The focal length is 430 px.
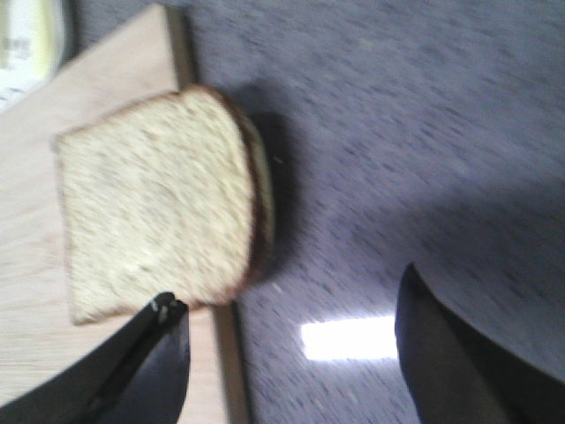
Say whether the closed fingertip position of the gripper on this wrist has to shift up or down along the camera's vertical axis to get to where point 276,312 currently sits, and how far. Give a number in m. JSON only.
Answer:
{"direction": "down", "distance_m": 0.024}

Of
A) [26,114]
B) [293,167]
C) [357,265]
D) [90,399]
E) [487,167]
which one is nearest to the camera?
[90,399]

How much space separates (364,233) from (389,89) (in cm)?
6.6

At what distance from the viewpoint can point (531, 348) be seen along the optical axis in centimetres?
15.9

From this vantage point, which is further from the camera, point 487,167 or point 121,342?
point 487,167

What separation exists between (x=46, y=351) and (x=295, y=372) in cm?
19.6

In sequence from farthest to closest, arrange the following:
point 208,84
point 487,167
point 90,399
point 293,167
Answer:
point 208,84
point 293,167
point 487,167
point 90,399

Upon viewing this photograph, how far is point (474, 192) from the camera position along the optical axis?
0.570ft

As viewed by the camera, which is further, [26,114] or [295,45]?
[26,114]

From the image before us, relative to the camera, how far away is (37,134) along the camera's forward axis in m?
0.32

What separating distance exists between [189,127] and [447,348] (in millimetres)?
165

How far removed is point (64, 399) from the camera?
68mm

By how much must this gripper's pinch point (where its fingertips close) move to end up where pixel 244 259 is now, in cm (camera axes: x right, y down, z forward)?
(-1.9, -0.6, 7.7)

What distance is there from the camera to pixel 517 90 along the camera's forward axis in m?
0.17

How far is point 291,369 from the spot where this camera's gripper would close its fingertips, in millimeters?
111

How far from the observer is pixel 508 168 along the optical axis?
0.550 ft

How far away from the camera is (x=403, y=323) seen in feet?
0.35

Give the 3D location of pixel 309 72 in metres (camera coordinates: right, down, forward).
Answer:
(0.015, -0.065, 0.219)

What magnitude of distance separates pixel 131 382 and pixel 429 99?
15.9cm

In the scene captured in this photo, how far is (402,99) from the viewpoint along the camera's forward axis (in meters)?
0.19

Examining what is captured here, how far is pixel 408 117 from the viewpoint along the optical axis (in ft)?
0.62

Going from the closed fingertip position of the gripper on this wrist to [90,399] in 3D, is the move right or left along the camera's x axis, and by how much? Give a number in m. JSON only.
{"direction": "left", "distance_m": 0.032}

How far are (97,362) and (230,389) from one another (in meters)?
0.16

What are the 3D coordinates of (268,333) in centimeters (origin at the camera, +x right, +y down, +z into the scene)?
(-0.6, 6.8, 22.4)

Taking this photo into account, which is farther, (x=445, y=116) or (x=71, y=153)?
(x=71, y=153)

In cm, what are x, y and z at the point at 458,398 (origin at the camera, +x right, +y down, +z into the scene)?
(3.2, 3.5, 7.8)

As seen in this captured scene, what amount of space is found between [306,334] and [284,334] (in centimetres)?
1.3
